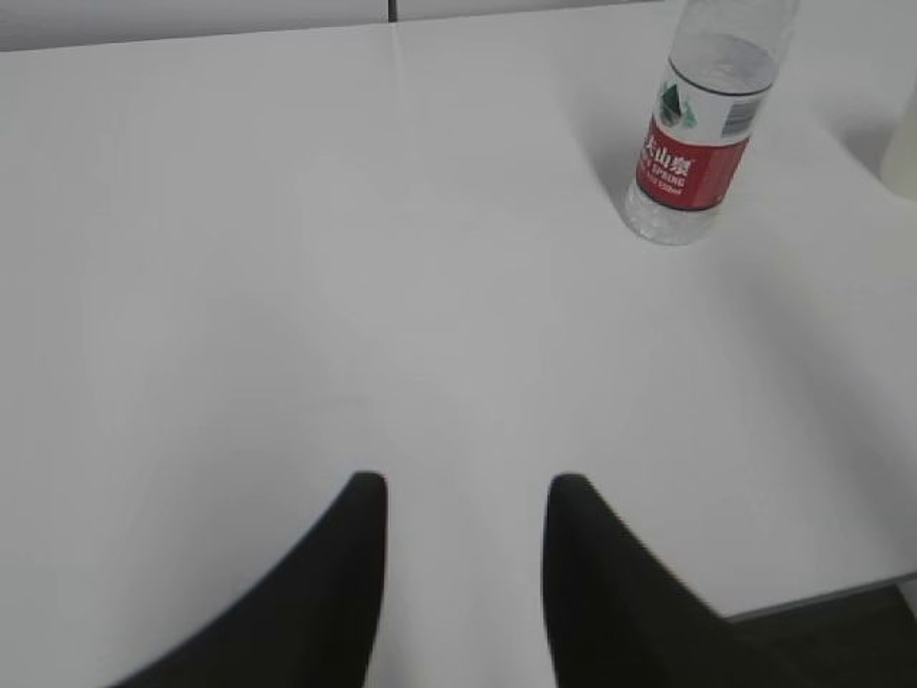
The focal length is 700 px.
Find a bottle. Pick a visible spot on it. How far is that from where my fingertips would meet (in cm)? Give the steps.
Where the fingertips would meet: at (471, 506), depth ≈ 12.0 cm
Bottle: at (701, 141), depth ≈ 41.1 cm
Ahead = object depth − fingertip depth = 41.1 − 12.0 = 29.1 cm
Right of the fingertips ≈ 13.9 cm
Down from the fingertips ≈ -13.6 cm
Straight-line distance = √(ahead² + right² + down²) = √(29.1² + 13.9² + (-13.6)²) = 35.0 cm
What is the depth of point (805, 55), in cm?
63.1
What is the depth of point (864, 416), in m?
0.39
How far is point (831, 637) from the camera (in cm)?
32.0
